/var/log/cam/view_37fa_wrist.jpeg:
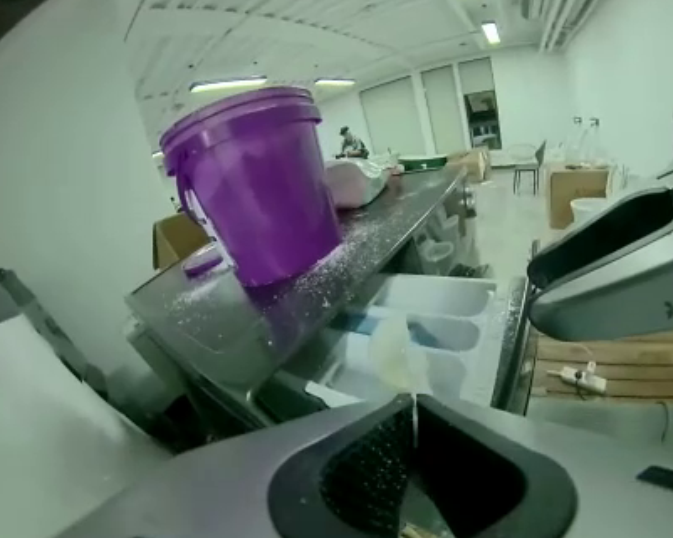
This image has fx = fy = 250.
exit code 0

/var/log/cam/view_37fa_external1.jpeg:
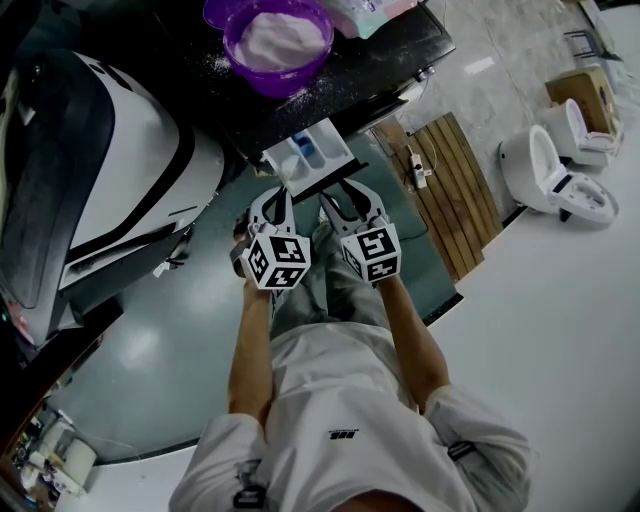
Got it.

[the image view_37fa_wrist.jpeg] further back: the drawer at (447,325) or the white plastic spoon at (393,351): drawer
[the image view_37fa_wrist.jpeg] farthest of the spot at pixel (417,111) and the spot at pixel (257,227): spot at pixel (417,111)
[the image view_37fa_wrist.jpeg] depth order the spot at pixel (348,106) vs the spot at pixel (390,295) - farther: spot at pixel (348,106)
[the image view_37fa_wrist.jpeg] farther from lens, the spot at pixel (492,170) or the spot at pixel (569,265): spot at pixel (492,170)
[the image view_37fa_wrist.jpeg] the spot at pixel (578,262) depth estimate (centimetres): 10
